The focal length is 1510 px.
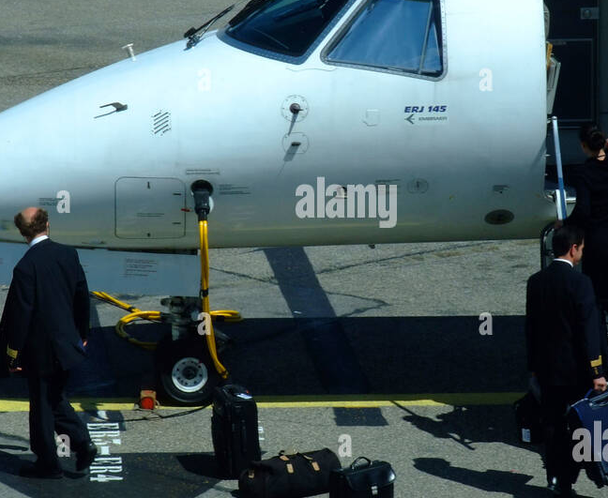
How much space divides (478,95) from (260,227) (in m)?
2.09

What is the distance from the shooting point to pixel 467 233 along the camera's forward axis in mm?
12638

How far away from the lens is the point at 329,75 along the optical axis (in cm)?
1204

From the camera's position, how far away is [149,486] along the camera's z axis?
11.3m

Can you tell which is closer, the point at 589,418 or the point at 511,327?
the point at 589,418

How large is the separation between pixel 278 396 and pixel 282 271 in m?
3.42

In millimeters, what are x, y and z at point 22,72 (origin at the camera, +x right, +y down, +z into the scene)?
(-4194, -2625, 22623)

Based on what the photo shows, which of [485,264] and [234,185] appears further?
[485,264]

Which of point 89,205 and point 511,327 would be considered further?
point 511,327

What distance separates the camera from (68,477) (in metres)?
11.4

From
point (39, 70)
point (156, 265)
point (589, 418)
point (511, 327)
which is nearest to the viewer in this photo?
point (589, 418)

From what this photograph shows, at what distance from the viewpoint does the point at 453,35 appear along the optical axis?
12.0m

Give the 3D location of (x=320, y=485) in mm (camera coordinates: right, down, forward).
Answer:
(121, 1734, 11089)

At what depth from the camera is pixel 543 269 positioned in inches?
437

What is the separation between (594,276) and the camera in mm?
11863

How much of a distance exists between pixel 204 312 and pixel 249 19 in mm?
2474

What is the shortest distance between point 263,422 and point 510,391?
7.34 feet

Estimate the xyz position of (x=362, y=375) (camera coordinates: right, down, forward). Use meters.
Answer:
(0.53, 1.14, 13.57)

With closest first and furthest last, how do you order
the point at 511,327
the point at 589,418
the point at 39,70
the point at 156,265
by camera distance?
the point at 589,418 < the point at 156,265 < the point at 511,327 < the point at 39,70

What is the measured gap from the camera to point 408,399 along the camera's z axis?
514 inches

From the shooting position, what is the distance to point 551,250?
11.6 m

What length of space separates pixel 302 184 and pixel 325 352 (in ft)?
7.99

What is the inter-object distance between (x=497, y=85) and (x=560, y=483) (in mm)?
3208
